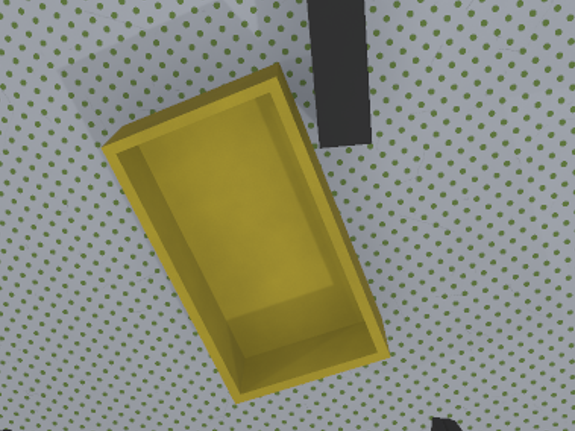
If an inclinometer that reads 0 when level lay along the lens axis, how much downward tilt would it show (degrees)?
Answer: 66
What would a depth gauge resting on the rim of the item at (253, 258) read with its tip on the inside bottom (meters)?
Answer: 0.035
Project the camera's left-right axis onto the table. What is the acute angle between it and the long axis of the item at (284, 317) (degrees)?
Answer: 68
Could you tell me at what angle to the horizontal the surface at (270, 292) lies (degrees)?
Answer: 0
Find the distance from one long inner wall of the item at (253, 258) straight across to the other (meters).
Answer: 0.086
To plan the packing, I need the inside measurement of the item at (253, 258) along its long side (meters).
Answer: 0.163
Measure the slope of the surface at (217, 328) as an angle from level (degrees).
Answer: 90
